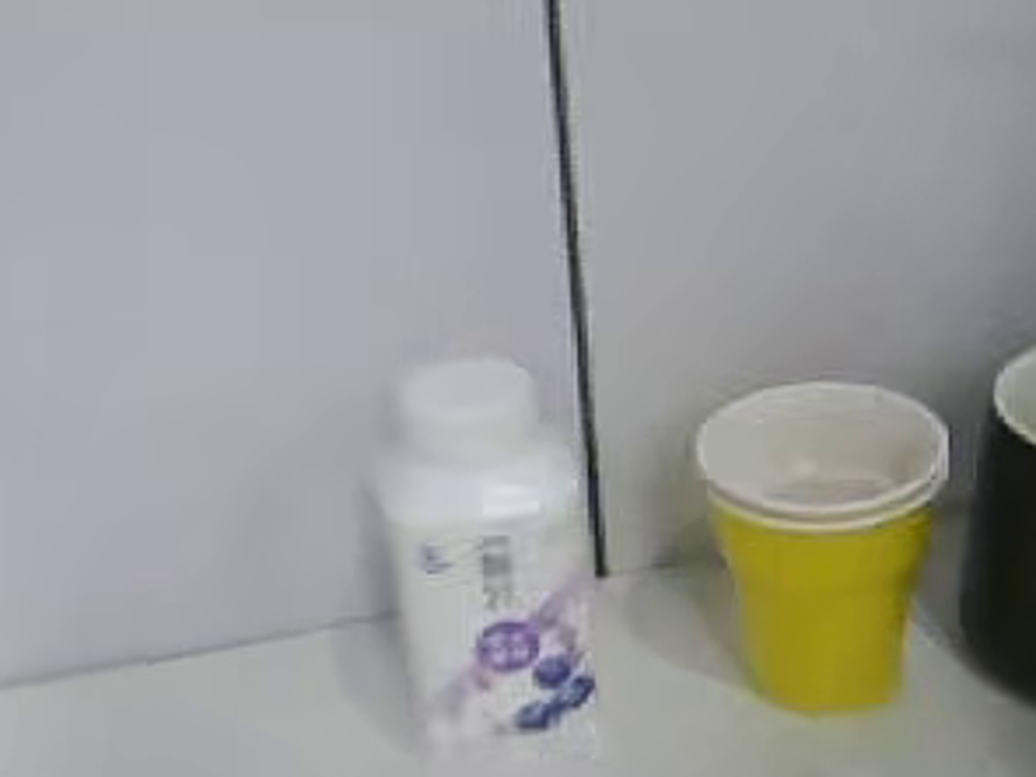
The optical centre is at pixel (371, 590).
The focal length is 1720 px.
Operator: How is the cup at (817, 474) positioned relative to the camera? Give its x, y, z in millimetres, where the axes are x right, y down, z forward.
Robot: (137, -35, 532)
